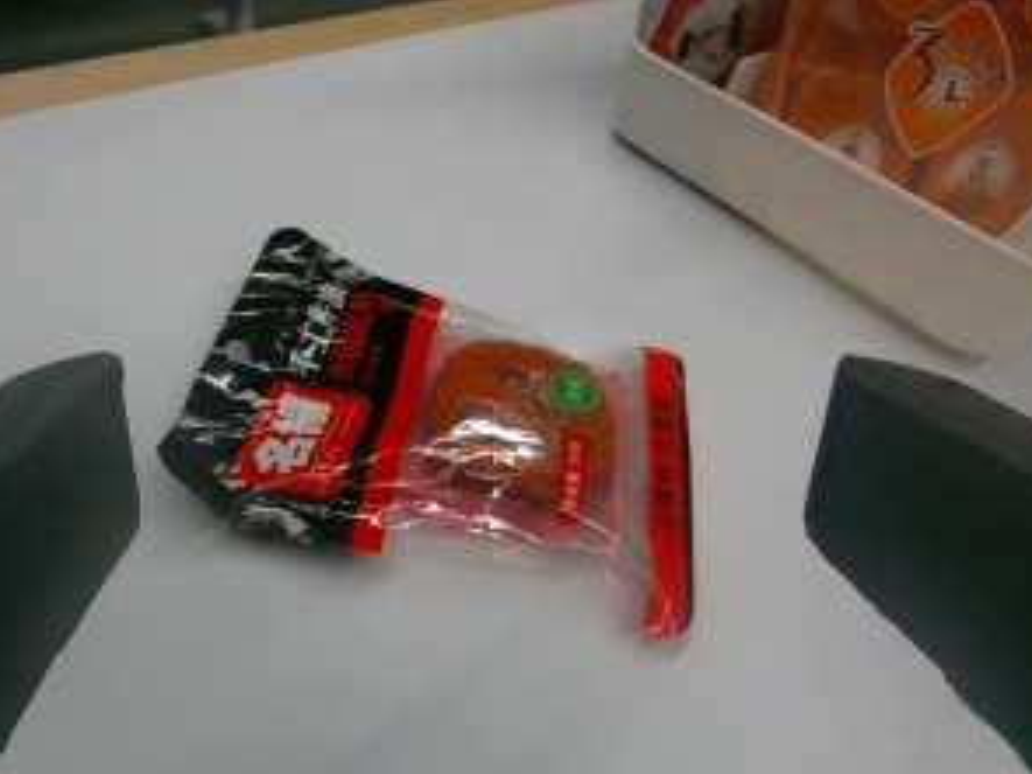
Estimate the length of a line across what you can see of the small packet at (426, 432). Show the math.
Real span ≈ 15.4 cm
Edges: (208, 360), (690, 519)
Apparent span = √((690 - 208)² + (519 - 360)²) = 508 px
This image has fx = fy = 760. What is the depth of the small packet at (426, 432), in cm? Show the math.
Distance = focal length × real span / apparent span = 760 × 15.4 / 508 = 23.0 cm
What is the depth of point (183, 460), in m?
0.208
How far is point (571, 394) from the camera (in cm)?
24.1
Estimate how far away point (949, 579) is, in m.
0.072
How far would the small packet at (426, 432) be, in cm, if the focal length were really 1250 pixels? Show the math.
Distance = focal length × real span / apparent span = 1250 × 15.4 / 508 = 37.9 cm
